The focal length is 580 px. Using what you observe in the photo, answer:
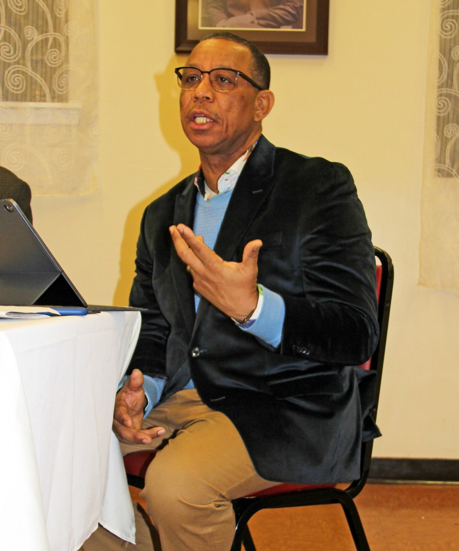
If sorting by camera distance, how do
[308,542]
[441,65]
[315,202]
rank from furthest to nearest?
[441,65] > [308,542] > [315,202]

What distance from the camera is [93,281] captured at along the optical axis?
8.09 feet

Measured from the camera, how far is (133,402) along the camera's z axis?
4.21 feet

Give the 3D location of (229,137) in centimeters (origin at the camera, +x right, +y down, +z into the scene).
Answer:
(0, -34, 144)

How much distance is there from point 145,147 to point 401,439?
5.42 ft

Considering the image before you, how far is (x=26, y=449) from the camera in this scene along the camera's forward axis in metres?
0.61

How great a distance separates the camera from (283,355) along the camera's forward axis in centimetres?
112

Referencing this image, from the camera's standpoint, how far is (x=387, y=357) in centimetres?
245

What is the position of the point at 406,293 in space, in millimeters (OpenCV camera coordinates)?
(751, 76, 2449)

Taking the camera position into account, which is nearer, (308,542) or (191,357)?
(191,357)

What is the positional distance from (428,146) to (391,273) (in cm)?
121

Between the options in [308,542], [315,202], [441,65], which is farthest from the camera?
[441,65]

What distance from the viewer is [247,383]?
1.21 metres

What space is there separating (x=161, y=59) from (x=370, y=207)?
42.2 inches

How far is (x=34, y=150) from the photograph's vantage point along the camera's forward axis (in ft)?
7.61

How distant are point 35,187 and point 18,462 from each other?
1.91 metres

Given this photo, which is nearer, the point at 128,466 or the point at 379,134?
the point at 128,466

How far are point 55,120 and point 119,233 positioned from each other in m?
0.52

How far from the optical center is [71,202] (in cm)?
243

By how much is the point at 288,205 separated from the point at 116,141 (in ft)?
4.47

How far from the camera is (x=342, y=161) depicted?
243cm

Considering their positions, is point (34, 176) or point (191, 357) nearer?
point (191, 357)

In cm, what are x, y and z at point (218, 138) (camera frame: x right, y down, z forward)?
(-3, -34, 142)
